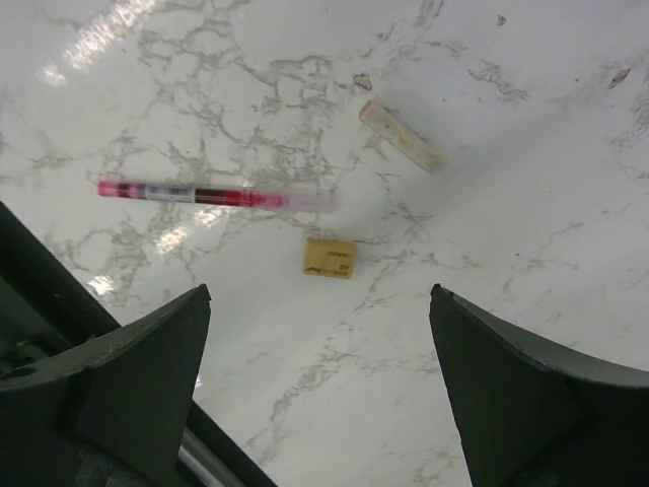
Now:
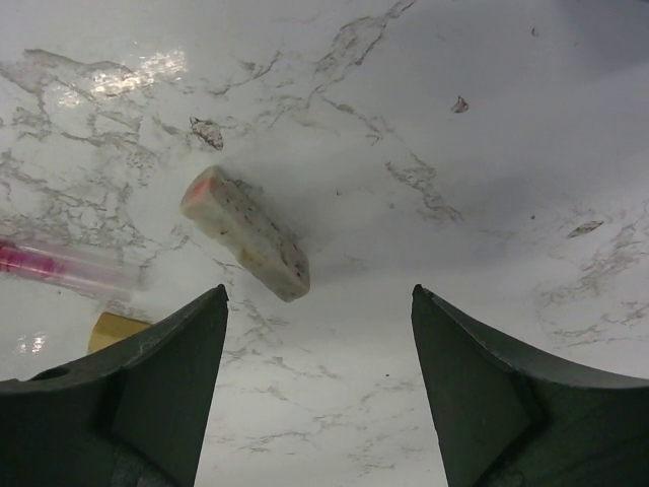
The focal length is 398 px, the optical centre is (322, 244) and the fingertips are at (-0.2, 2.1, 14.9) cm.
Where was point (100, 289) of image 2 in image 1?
[307, 216]
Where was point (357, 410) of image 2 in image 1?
[503, 300]
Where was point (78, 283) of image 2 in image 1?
[293, 214]
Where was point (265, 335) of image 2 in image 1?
[417, 233]
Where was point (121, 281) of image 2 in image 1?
[319, 206]
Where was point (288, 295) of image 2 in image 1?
[432, 167]
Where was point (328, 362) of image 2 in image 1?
[469, 251]
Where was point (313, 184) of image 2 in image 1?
[428, 97]
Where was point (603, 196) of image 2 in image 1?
[620, 49]
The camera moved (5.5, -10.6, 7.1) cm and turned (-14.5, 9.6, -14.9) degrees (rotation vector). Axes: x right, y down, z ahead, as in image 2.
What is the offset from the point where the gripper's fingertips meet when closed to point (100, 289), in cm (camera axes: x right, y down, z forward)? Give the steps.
Same point in image 1: (307, 216)
Lens distortion: small
With the camera's turn undone = (307, 216) rotated by (14.5, -9.6, 14.9) degrees = (259, 98)
Shift in y = 98 - 289 = -191 px
Pixels from centre = 98 - 244 = -146 px
Depth = (focal length * move down - pixels from centre * move ahead) / shift = (398 * (-10.6) - (-146) * 7.1) / (-191) = (-4218.8 - (-1036.6)) / (-191) = -3182.2 / (-191) = 16.7 cm
Right of the camera = (x - centre x) * depth / focal length = (100 - 322) * 16.7 / 398 = -9.3 cm
Down from the camera = (y - centre y) * depth / focal length = (289 - 244) * 16.7 / 398 = 1.9 cm
From the fingertips = (right, down, depth) - fingertips = (-9.3, 1.9, 16.7) - (-0.2, 2.1, 14.9) = (-9.1, -0.2, 1.8) cm
Between the fingers? no
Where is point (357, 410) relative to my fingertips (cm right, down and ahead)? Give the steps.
Same point in image 1: (503, 300)
Lens distortion: small
With the camera's turn undone = (503, 300) rotated by (14.5, -9.6, 14.9) degrees = (420, 233)
Shift in y = 233 - 410 = -177 px
Pixels from centre = 233 - 244 = -11 px
Depth = (focal length * move down - pixels from centre * move ahead) / shift = (398 * (-10.6) - (-11) * 7.1) / (-177) = (-4218.8 - (-78.1)) / (-177) = -4140.7 / (-177) = 23.4 cm
Right of the camera = (x - centre x) * depth / focal length = (357 - 322) * 23.4 / 398 = 2.1 cm
Down from the camera = (y - centre y) * depth / focal length = (410 - 244) * 23.4 / 398 = 9.8 cm
From the fingertips = (right, down, depth) - fingertips = (2.1, 9.8, 23.4) - (-0.2, 2.1, 14.9) = (2.3, 7.7, 8.5) cm
Between the fingers? no
